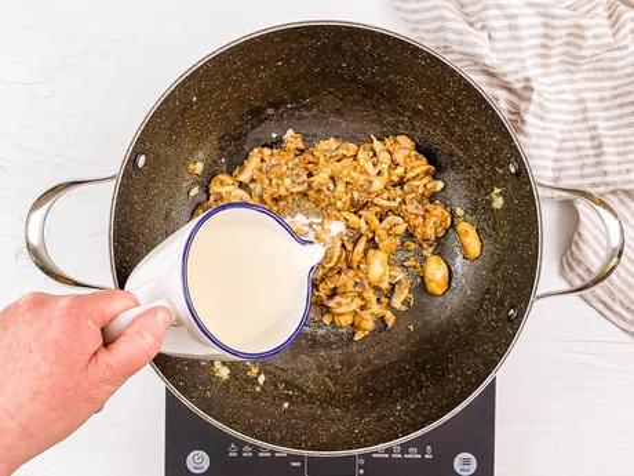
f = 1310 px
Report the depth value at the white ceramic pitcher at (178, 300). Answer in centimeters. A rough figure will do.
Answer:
80cm
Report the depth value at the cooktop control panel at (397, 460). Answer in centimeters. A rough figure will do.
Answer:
97cm
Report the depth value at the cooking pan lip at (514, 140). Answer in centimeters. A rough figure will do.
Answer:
91cm
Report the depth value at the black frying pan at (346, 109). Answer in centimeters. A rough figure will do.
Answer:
100cm
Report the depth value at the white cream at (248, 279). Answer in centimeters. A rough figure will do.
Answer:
89cm
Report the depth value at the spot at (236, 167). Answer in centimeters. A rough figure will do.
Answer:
100cm
